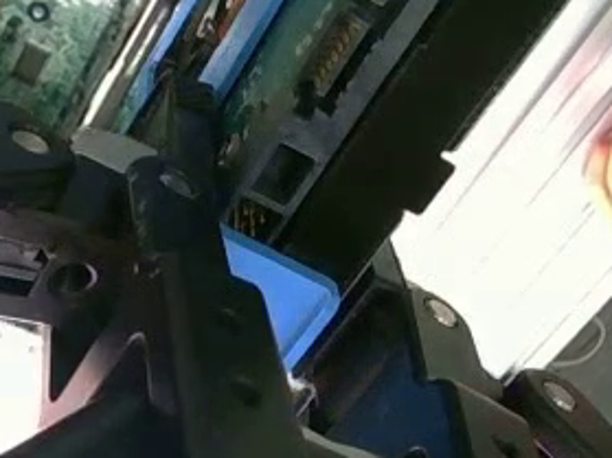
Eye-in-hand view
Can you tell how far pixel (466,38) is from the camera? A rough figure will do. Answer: 12 cm.
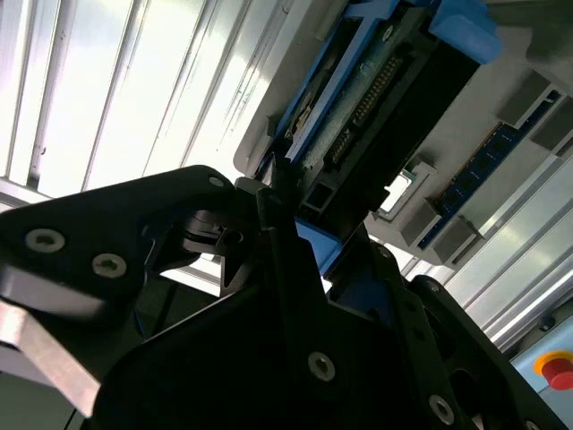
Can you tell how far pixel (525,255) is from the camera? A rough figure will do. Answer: 32 cm.
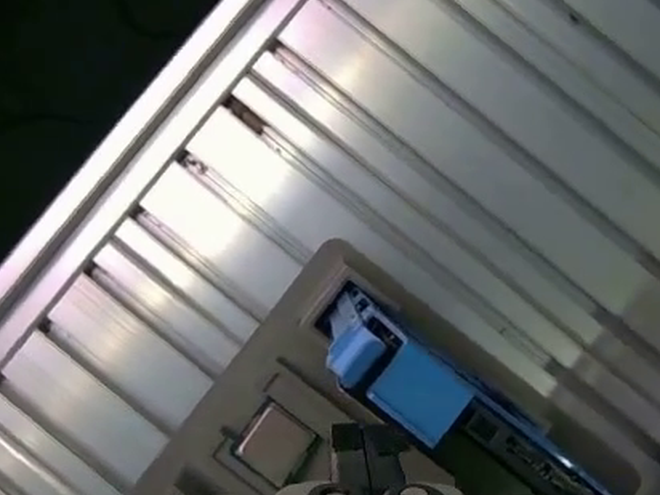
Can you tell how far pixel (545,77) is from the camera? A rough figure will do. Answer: 35 cm.
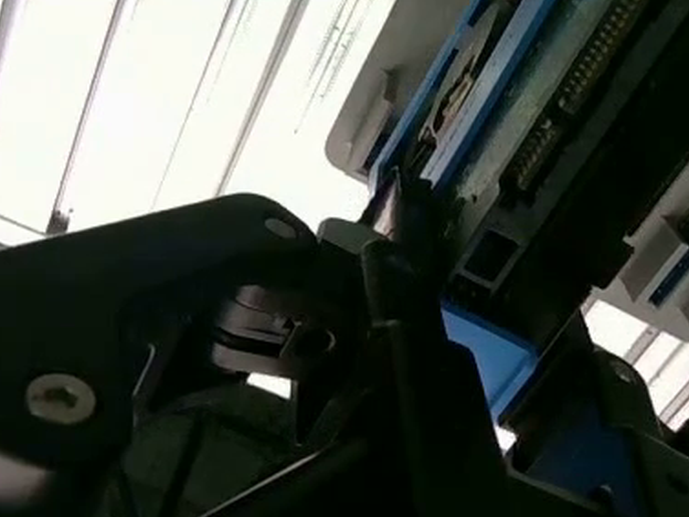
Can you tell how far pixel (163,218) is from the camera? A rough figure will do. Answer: 10 cm.
